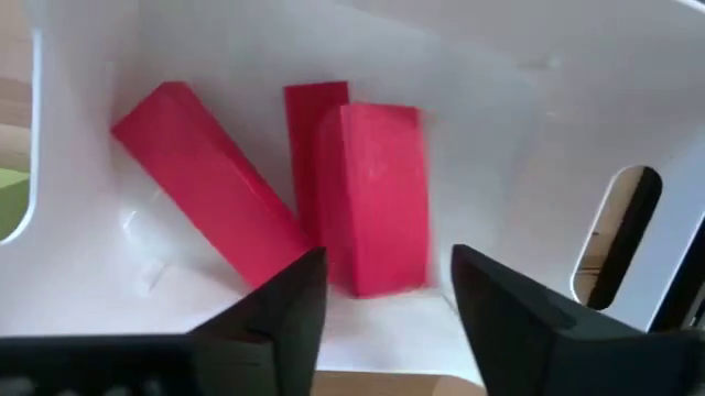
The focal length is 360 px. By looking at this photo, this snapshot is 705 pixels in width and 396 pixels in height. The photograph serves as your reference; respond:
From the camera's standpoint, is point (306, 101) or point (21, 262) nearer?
point (21, 262)

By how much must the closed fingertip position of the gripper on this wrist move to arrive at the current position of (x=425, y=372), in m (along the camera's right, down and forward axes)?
(0.016, 0.051, 0.032)

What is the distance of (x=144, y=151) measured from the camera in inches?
5.14

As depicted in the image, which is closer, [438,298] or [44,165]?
[44,165]

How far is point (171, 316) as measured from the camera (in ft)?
0.471

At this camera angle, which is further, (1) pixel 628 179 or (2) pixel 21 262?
(1) pixel 628 179

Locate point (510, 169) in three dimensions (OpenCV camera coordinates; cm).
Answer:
(7.8, -1.5, 18.4)

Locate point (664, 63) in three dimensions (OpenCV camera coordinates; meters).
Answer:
(0.102, -0.045, 0.118)

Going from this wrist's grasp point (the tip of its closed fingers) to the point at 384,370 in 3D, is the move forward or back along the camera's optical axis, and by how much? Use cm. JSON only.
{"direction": "forward", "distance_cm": 2.8}

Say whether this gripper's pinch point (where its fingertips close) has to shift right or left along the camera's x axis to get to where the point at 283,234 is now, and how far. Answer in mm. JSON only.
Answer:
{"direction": "left", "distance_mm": 42}

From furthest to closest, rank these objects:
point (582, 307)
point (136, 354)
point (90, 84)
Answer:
point (90, 84), point (582, 307), point (136, 354)

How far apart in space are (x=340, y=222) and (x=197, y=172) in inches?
2.27

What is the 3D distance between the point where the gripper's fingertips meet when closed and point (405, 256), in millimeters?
33

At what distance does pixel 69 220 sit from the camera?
0.117 m

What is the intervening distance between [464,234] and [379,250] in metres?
0.074

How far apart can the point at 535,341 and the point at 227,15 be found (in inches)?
5.93

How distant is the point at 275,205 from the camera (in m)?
0.150

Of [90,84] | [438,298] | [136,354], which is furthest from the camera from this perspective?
[438,298]

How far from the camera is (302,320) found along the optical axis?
76 mm

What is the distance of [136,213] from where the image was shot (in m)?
0.154

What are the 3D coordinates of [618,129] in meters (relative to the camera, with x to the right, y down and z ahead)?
(0.105, -0.028, 0.143)

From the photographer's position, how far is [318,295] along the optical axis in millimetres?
90

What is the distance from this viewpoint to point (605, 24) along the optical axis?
122mm

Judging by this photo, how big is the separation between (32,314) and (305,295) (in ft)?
0.279

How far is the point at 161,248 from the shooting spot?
161 mm

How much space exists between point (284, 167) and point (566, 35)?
0.126 metres

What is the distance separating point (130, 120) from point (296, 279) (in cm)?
9.4
